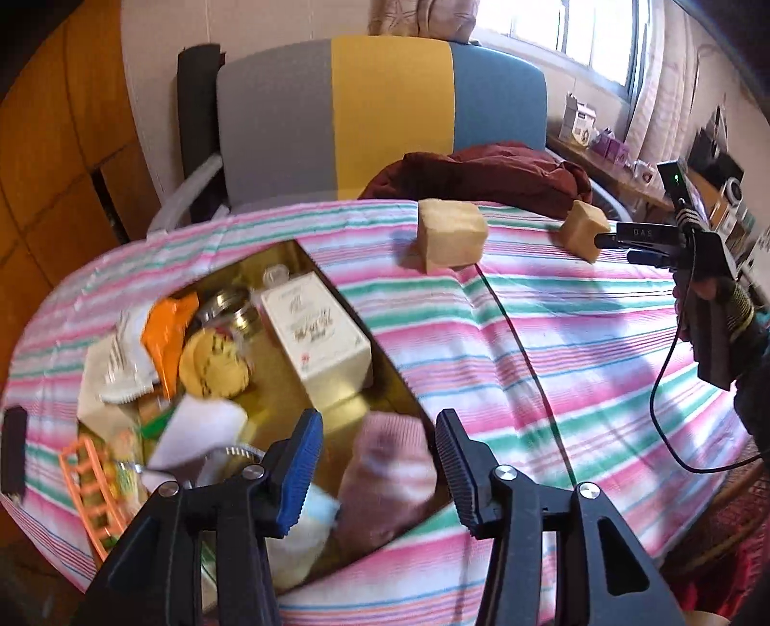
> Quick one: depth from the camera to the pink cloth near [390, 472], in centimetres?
15.0 cm, roughly.
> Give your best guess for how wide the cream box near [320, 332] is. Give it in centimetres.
Probably around 5.3 cm.
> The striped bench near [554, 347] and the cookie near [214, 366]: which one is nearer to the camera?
The nearer one is the cookie.
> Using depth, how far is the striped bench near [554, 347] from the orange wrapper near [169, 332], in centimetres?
Looks like 35.2 cm.
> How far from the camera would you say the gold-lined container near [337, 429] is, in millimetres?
It's 215 mm away.
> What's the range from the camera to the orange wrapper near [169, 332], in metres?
Approximately 0.198 m.
